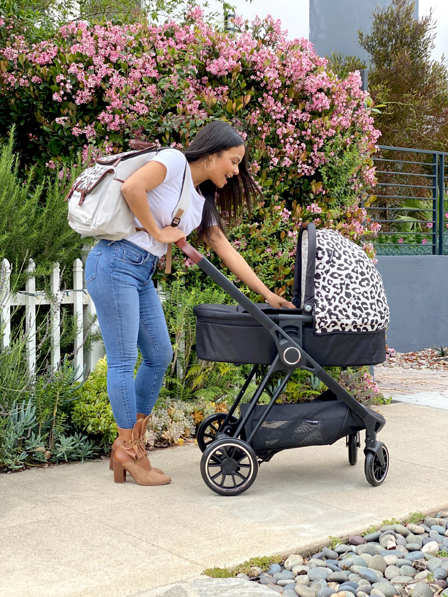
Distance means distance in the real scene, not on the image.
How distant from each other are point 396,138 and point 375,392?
10.2m

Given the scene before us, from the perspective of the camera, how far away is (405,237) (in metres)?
10.4

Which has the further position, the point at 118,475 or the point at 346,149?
the point at 346,149

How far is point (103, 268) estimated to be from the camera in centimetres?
315

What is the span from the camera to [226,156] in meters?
3.27

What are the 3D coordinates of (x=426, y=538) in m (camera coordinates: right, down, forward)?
(0.84, 1.00, 2.84)

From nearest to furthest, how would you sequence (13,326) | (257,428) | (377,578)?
(377,578) → (257,428) → (13,326)

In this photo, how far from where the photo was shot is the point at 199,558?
8.30ft

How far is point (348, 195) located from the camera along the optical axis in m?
5.43

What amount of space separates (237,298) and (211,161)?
0.68 meters

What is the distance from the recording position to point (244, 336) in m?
3.32

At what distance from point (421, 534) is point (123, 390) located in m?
1.47

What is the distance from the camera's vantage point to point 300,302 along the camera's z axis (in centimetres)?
350

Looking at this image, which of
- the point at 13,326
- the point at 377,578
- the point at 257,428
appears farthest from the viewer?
the point at 13,326

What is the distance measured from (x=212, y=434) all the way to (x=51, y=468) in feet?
2.92

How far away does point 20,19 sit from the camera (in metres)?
5.80

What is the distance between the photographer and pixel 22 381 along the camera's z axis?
375cm

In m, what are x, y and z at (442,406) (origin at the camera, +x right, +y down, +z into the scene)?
(1.80, 0.89, 5.64)

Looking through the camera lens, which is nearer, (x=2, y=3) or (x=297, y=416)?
(x=297, y=416)

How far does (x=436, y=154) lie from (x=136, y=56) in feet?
19.2

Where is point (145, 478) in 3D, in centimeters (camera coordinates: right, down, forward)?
(-39, 88, 338)

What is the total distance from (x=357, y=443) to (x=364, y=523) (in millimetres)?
803
